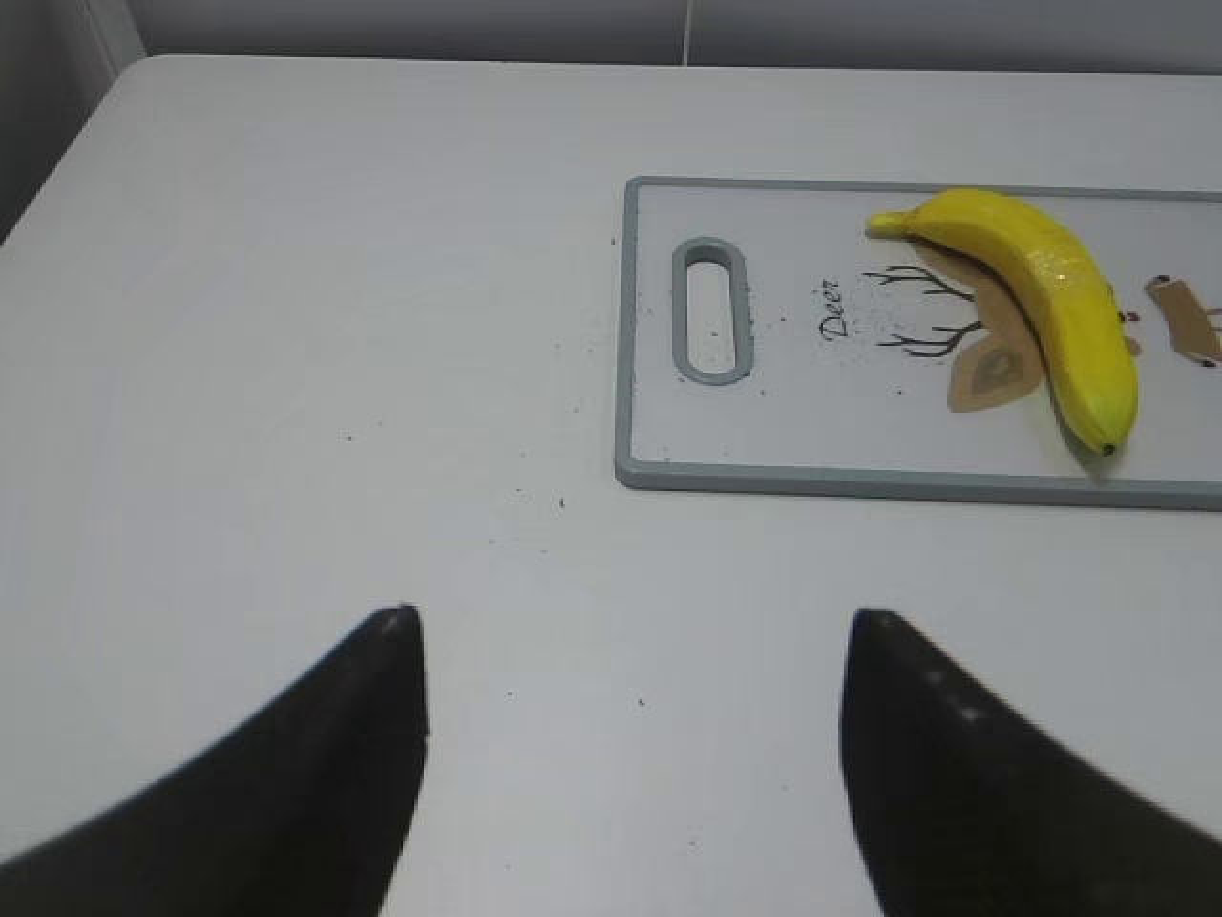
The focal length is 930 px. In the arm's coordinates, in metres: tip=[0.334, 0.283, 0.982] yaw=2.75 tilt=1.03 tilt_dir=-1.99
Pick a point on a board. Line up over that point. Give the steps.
Board: pixel (764, 430)
Spot straight below the gripper: below the picture
Error right in the picture ≈ 0.079 m
Error up in the picture ≈ 0.225 m
Picture right, in the arm's axes = (cos(yaw), sin(yaw)) = (cos(2.75), sin(2.75)) = (-0.924, 0.382)
Picture up, in the arm's axes = (-sin(yaw), cos(yaw)) = (-0.382, -0.924)
Move = error right · picture right + error up · picture up = 0.079 · (-0.924, 0.382) + 0.225 · (-0.382, -0.924) = (-0.159, -0.178) m
Goal = tip + move = (0.334, 0.283) + (-0.159, -0.178) = (0.175, 0.105) m
Distance to move = √((-0.159)² + (-0.178)²) = 0.239 m
Lined up to begin with (within 0.02 m)? 0.239 ≥ 0.02, so no
